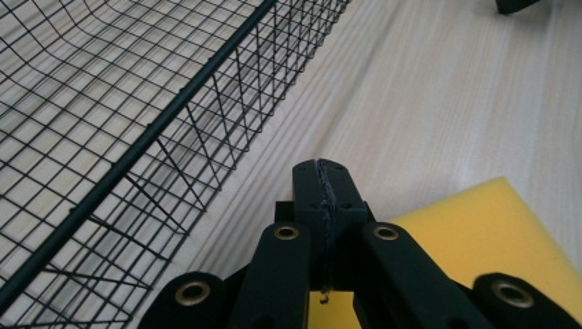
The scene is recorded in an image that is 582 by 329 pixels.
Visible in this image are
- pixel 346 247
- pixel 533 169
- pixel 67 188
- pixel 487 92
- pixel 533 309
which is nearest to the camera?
pixel 533 309

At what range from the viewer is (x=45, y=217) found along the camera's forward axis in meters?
0.143

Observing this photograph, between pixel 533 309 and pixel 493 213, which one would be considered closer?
pixel 533 309

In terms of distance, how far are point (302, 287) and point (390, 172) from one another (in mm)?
124

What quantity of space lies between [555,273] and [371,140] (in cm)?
9.9

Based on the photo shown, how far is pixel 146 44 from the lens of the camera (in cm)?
19.4

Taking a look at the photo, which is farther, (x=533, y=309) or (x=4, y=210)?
(x=4, y=210)

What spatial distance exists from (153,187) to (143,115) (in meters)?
0.046

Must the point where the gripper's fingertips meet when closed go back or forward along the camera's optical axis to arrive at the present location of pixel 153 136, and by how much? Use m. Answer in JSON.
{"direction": "back", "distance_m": 0.039}

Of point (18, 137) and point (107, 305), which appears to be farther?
point (18, 137)

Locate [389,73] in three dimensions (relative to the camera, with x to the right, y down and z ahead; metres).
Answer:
(0.064, -0.060, 0.195)

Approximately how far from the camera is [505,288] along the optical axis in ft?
0.183

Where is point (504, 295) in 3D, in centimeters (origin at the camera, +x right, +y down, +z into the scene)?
(4.0, 2.4, 5.5)

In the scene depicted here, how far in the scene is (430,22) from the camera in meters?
0.219

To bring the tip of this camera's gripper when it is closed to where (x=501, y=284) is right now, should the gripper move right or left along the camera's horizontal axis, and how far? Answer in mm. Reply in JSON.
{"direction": "right", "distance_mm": 31}

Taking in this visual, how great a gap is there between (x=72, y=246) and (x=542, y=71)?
302 mm

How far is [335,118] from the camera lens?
178mm

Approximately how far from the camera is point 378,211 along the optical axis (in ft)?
0.505

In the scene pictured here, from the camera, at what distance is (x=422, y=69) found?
199 mm

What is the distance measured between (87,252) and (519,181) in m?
0.227

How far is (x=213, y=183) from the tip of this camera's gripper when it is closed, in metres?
0.066

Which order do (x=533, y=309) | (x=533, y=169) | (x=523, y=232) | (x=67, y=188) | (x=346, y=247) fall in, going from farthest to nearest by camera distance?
(x=533, y=169) > (x=67, y=188) > (x=523, y=232) > (x=346, y=247) > (x=533, y=309)

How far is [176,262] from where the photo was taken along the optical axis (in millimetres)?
138

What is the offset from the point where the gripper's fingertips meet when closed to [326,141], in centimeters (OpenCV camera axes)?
(1.0, -2.1, 5.7)

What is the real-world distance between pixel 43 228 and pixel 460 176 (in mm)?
216

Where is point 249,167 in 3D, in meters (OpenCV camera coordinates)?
(-0.023, 0.002, 0.161)

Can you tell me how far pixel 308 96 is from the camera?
0.184m
